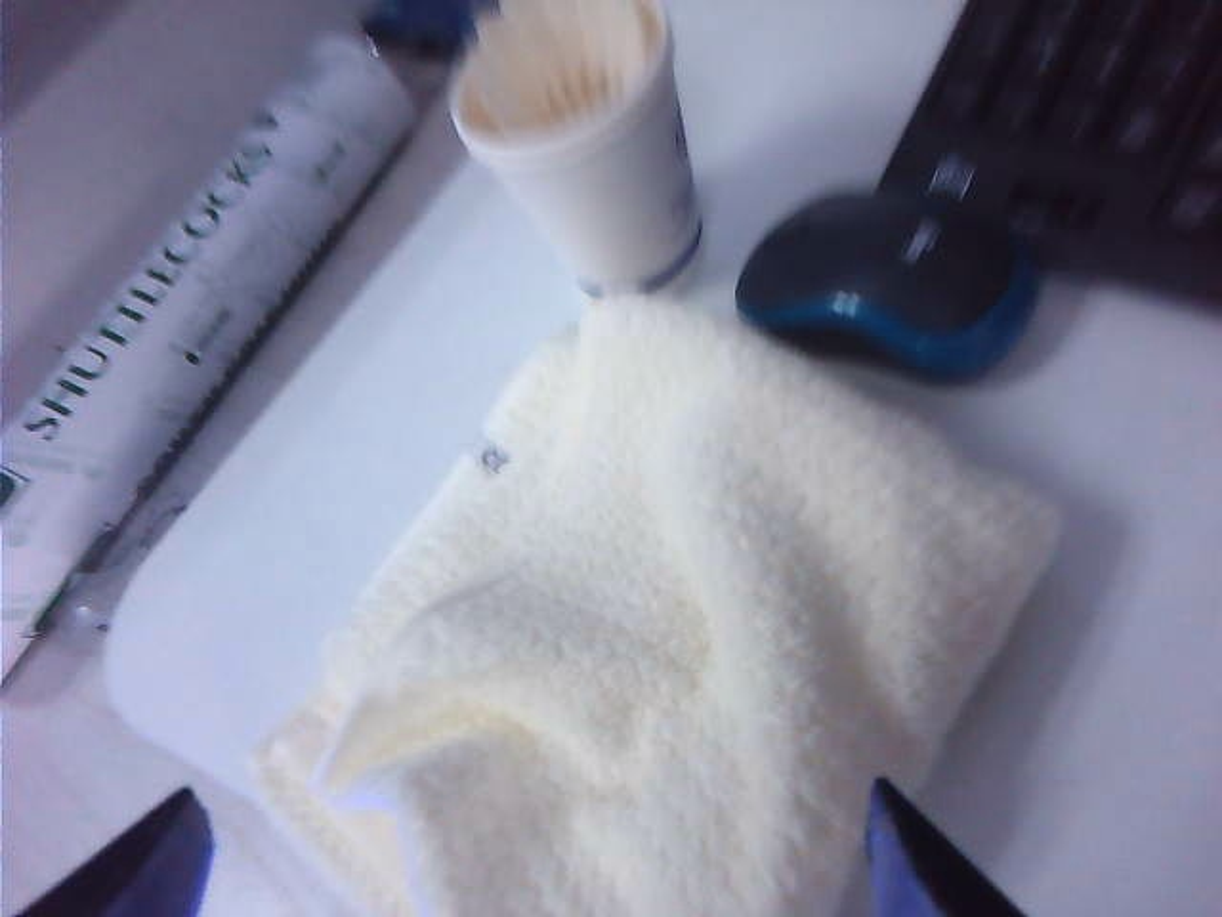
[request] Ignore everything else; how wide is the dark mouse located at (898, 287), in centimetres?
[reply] 5.7 centimetres
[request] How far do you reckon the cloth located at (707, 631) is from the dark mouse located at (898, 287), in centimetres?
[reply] 12.4 centimetres
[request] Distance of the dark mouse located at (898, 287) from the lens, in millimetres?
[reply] 267 millimetres
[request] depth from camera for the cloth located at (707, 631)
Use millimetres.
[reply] 220 millimetres
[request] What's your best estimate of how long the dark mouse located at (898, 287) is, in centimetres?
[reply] 9.0 centimetres
